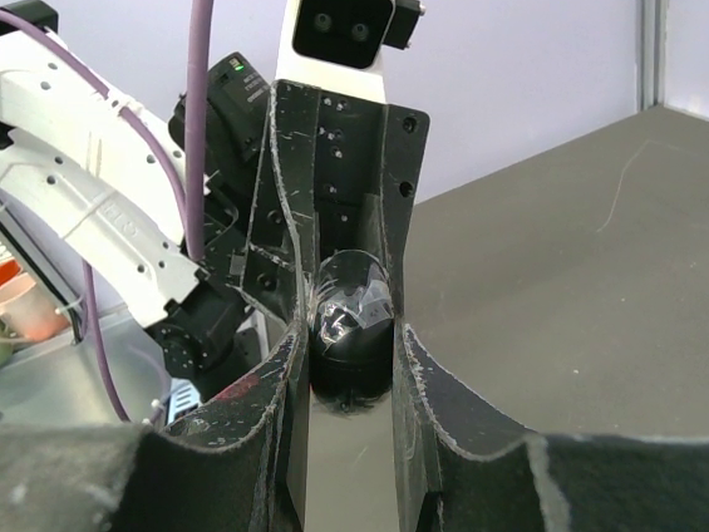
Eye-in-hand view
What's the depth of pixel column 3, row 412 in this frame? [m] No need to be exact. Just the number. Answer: 0.68
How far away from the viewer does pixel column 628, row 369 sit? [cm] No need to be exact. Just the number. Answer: 43
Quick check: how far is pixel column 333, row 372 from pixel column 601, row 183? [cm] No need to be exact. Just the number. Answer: 66
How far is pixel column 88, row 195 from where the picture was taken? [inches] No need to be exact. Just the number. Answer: 17
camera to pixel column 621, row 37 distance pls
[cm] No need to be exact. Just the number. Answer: 77
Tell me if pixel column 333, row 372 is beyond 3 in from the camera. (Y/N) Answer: Y.
